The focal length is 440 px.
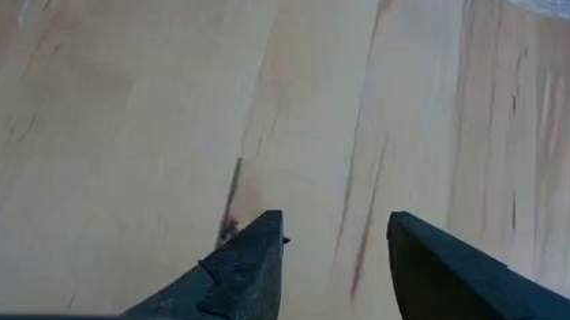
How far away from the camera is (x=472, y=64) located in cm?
21.3

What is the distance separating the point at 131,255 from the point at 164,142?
0.137 ft

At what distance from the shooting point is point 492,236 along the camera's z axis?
0.189m

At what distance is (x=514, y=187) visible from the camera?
0.200m

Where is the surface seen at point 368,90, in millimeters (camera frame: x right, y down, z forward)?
(37, -30, 193)

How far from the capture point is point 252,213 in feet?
0.537

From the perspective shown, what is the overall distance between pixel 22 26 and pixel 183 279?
139 mm

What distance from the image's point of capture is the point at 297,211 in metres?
0.169

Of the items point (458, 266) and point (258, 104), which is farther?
point (258, 104)

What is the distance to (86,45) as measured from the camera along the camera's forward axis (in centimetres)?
16.5

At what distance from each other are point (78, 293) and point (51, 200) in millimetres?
32

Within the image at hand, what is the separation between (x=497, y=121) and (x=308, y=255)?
0.114 meters

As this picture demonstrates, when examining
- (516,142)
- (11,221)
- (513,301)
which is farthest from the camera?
(516,142)

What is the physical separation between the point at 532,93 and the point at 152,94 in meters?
0.181

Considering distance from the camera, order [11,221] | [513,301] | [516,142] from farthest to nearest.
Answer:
[516,142]
[11,221]
[513,301]

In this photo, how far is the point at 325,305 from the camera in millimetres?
162

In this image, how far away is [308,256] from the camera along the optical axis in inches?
6.49

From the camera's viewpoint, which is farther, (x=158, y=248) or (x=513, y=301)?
(x=158, y=248)

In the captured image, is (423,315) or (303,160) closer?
(423,315)

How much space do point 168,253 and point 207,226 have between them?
1.6cm

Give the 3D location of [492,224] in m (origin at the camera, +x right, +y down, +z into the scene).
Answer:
(0.090, 0.028, 0.191)

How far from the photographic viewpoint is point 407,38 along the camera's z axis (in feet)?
0.679

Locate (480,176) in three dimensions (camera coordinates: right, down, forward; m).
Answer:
(0.087, 0.007, 0.196)
